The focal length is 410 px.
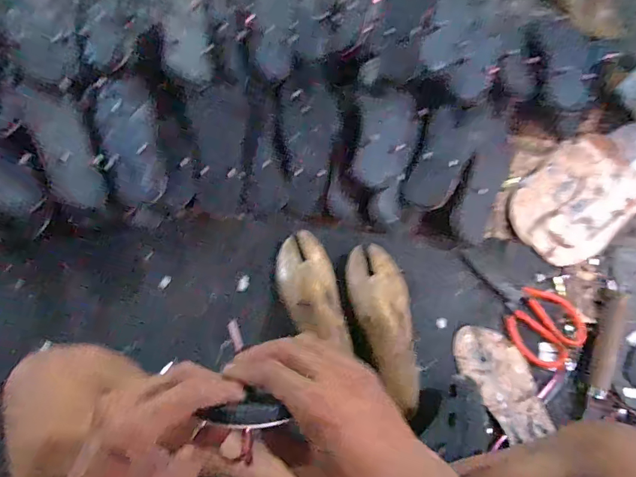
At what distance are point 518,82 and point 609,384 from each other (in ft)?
1.664

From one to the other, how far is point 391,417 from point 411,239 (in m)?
0.403

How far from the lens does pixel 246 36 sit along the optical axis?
2.283ft

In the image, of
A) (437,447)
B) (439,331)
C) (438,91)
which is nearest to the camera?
(437,447)

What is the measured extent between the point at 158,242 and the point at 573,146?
745mm

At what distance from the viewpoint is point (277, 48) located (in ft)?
2.277

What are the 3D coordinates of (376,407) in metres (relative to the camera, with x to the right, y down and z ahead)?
(0.040, 0.114, 0.280)

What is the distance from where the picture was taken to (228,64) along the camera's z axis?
26.37 inches

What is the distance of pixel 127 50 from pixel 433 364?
68.0 centimetres

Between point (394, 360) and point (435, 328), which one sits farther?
point (435, 328)

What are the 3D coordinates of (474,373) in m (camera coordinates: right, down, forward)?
(0.220, 0.191, 0.583)

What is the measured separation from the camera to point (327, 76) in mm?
687

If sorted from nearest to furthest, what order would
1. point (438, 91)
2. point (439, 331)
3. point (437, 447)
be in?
point (437, 447), point (439, 331), point (438, 91)

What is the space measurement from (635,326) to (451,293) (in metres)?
0.282

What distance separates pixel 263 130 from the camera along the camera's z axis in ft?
2.230

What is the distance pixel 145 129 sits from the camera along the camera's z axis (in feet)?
2.104

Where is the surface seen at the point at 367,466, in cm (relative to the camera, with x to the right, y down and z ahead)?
(3.2, 14.7, 26.6)

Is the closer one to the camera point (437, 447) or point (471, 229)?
point (437, 447)

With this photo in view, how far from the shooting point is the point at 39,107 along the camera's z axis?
2.045ft

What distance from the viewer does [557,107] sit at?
0.737 meters

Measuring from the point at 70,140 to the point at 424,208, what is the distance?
54.6 cm

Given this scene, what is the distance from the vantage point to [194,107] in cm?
64.9

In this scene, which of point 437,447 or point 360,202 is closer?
point 437,447
